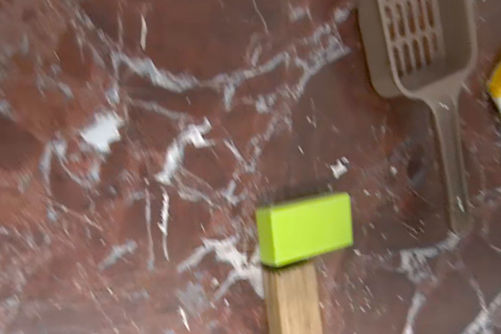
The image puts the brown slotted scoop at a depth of 31 cm.
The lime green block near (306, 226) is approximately 3 cm in width.
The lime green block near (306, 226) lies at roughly 26 cm from the camera.
